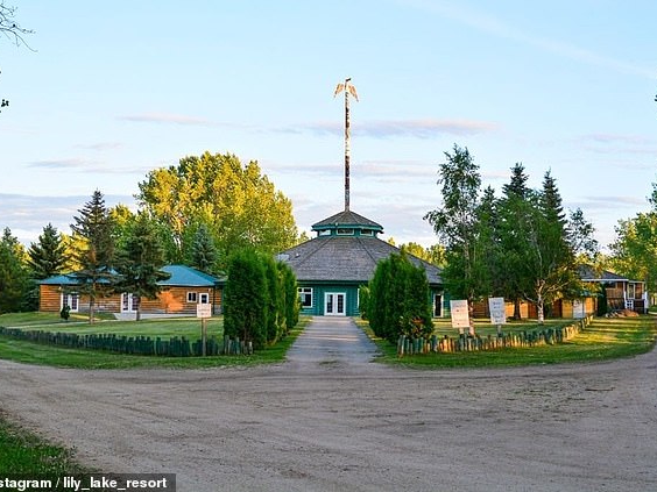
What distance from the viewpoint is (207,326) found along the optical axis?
4545 cm

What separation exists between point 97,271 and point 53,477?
4734cm

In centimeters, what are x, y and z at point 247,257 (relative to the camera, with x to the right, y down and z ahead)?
(-273, 39, 2974)

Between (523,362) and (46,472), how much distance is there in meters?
17.9

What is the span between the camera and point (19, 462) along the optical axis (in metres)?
9.98

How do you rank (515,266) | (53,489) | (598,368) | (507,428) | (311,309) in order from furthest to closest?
(311,309) → (515,266) → (598,368) → (507,428) → (53,489)

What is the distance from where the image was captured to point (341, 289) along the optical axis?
6649cm

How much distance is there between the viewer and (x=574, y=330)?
126 ft

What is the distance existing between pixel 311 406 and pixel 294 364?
8.90 meters

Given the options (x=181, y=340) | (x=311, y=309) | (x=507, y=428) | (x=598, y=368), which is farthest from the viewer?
(x=311, y=309)

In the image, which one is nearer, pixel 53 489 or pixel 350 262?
pixel 53 489

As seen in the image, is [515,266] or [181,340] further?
[515,266]

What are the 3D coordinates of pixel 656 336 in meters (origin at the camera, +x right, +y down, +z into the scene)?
(14.76, 4.09, 39.62)

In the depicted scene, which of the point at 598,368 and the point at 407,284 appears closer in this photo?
the point at 598,368

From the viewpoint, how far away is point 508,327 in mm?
47094

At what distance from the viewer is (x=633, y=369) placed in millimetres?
23229

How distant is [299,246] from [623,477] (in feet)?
213

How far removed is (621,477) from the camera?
9.69 metres

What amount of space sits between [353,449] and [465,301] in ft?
59.8

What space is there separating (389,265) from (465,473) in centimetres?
2542

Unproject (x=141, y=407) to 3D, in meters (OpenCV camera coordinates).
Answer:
(-3.29, 2.85, 15.57)

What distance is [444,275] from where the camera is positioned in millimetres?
37000

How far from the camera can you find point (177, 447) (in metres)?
11.4
